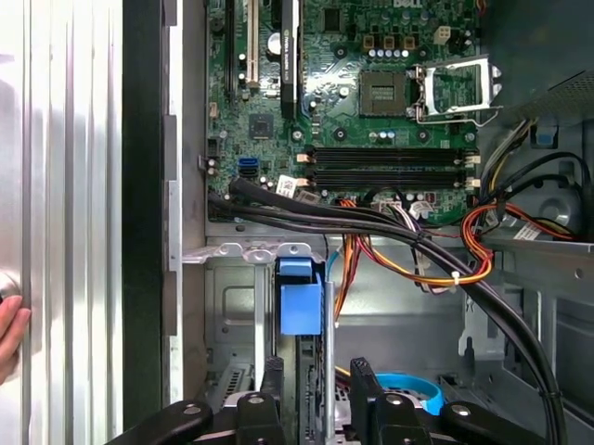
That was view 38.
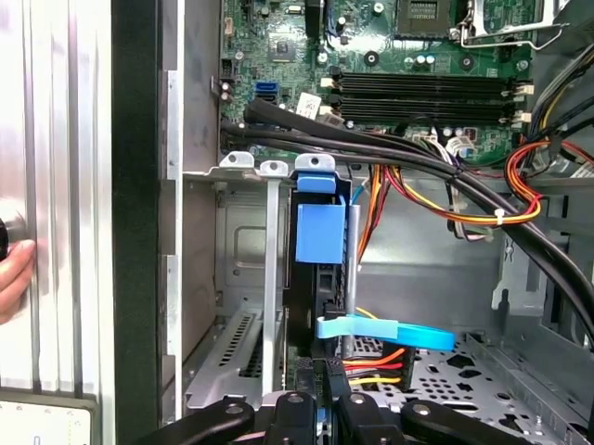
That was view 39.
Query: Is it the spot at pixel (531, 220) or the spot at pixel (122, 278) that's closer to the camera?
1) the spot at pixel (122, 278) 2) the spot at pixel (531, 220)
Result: 1
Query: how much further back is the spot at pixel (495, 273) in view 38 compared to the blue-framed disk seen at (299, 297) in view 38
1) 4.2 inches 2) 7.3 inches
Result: 1
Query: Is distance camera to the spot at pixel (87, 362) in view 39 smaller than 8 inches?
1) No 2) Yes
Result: 1
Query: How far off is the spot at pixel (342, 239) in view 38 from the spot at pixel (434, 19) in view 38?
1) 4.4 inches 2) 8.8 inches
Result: 2
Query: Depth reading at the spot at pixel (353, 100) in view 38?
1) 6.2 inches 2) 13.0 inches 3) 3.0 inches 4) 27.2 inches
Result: 2
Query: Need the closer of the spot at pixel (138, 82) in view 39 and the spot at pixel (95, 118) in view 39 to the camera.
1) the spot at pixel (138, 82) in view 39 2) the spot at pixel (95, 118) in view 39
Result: 1
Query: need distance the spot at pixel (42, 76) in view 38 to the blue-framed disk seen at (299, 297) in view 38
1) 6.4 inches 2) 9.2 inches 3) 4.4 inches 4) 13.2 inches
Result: 4
